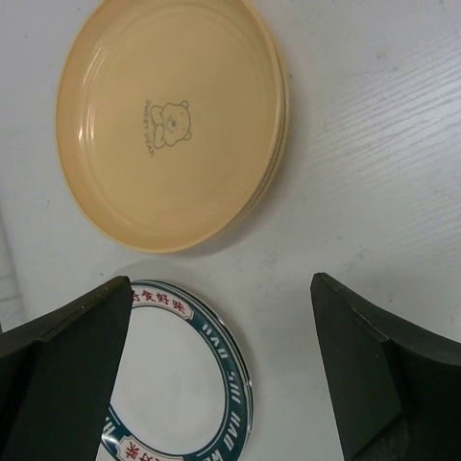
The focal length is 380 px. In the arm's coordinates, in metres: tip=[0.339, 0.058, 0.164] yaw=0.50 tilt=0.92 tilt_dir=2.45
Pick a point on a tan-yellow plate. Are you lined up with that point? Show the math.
Tan-yellow plate: pixel (171, 95)
Where the gripper would land if lowered straight down: (314, 251)
Gap right in the picture ~ -0.105 m
Gap up in the picture ~ 0.120 m
Picture right, in the arm's axes = (cos(yaw), sin(yaw)) = (cos(0.50), sin(0.50)) = (0.878, 0.479)
Picture up, in the arm's axes = (-sin(yaw), cos(yaw)) = (-0.479, 0.878)
Move = gap right * picture right + gap up * picture up = -0.105 * (0.878, 0.479) + 0.120 * (-0.479, 0.878) = (-0.150, 0.055) m
Goal = tip + move = (0.339, 0.058) + (-0.150, 0.055) = (0.189, 0.113) m
Distance to move = sqrt((-0.150)**2 + 0.055**2) = 0.160 m
Lined up (within 0.02 m)? 0.160 >= 0.02, so no
